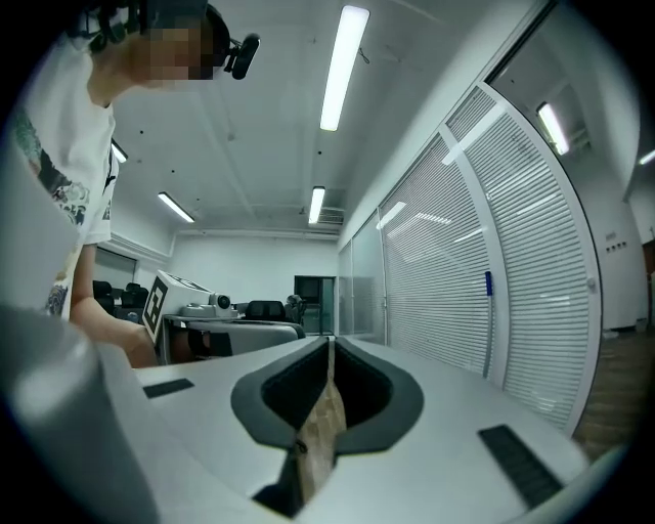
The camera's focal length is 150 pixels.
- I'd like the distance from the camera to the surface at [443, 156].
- 0.86 m
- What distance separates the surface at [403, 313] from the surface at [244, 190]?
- 3.75 m
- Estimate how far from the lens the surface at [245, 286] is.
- 3.70 m
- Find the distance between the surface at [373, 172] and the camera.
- 2.07 m
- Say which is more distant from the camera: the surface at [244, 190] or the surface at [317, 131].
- The surface at [244, 190]
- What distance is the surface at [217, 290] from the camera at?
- 3.47 m
